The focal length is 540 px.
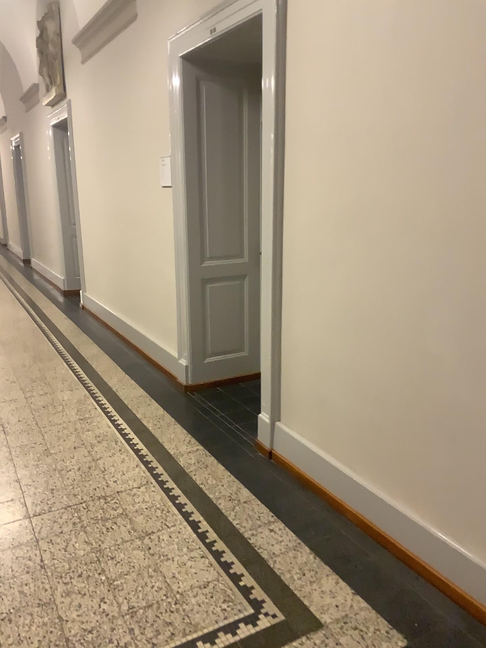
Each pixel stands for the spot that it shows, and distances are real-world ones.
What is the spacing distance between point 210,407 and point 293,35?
239 centimetres

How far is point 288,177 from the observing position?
2684 millimetres

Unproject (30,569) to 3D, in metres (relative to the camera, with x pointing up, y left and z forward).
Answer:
(-1.01, 0.85, 2.15)

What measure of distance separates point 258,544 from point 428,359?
3.49 ft

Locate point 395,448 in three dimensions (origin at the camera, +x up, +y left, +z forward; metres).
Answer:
(-0.55, -0.64, 2.23)

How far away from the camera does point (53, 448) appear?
3.15 m

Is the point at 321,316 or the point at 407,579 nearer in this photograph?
the point at 407,579

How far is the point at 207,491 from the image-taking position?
8.87ft

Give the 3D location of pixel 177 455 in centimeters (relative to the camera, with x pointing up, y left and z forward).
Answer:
(-80, 37, 307)

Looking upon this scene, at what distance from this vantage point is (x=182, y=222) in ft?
12.6

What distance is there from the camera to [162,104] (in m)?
3.89

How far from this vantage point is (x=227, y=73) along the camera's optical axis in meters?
3.72

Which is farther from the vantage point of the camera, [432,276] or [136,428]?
[136,428]

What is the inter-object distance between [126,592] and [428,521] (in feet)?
3.91

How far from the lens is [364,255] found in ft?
7.42

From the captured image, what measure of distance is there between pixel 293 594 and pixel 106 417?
1944 mm

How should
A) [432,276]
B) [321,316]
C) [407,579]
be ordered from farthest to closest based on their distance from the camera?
[321,316], [407,579], [432,276]

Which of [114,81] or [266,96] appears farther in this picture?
[114,81]

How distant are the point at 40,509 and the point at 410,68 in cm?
247

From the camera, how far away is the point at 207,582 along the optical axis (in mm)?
2076

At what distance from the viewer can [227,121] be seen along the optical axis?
3820 millimetres

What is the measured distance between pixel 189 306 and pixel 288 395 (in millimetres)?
1337

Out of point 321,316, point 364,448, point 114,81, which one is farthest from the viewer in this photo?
point 114,81
